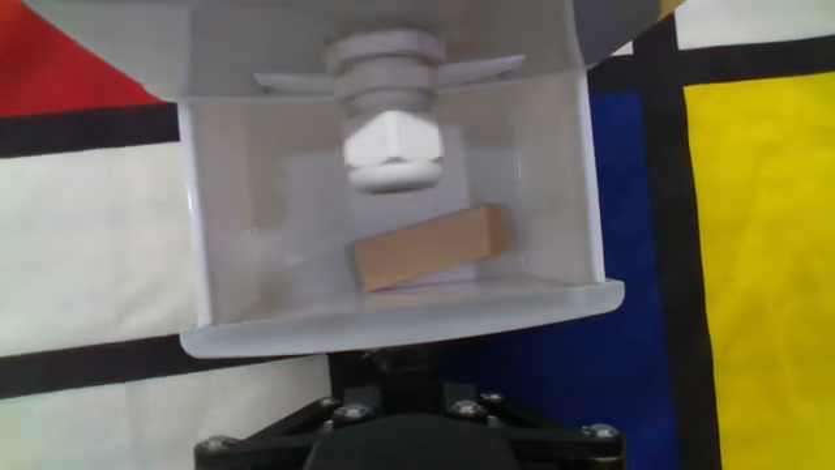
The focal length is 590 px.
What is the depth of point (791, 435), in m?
0.337
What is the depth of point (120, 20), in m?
0.144
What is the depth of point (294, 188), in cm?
30.6
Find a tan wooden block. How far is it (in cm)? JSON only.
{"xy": [431, 246], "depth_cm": 28.3}
